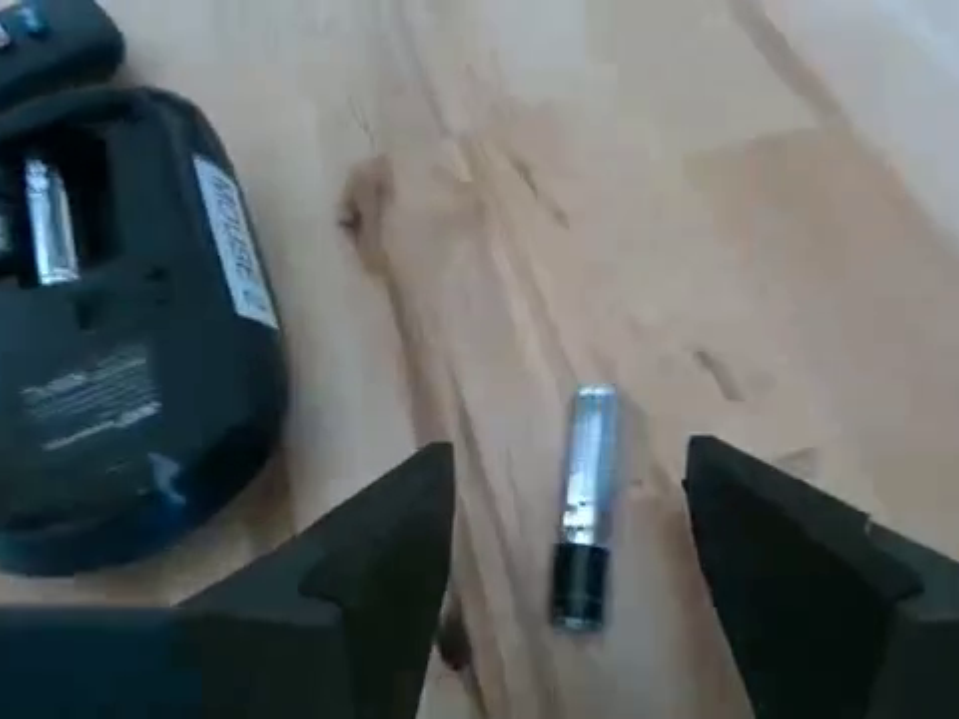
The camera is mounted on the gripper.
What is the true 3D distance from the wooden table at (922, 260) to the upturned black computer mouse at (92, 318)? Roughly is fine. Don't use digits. seven inches
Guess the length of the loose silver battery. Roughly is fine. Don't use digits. two inches
